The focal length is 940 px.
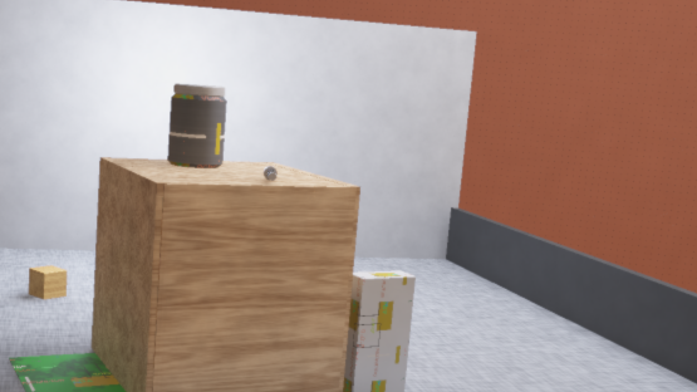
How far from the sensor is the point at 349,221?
126.3 centimetres

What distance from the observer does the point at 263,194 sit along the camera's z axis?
119.6cm

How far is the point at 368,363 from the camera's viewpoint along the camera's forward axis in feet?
4.31

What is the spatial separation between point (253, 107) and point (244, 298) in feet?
3.56

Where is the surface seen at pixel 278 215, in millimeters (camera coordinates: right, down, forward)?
(-91, 25, 1211)

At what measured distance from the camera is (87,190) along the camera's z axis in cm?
213.2

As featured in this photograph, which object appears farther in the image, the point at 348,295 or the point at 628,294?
the point at 628,294

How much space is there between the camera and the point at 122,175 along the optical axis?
4.162 feet

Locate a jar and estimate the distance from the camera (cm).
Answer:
[197,126], 132.3 cm

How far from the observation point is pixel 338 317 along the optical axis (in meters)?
1.28

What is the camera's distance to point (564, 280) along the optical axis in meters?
1.92

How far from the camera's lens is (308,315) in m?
1.25

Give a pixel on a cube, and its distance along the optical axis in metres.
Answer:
(48, 282), 1.678 metres

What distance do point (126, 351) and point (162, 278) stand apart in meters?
0.16

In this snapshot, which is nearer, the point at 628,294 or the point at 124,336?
the point at 124,336

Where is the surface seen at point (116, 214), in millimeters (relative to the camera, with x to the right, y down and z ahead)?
(-325, 25, 1295)

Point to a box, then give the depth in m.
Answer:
(378, 333), 1.314 m

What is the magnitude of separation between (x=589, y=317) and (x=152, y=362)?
3.191 ft

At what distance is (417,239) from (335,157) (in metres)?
0.31
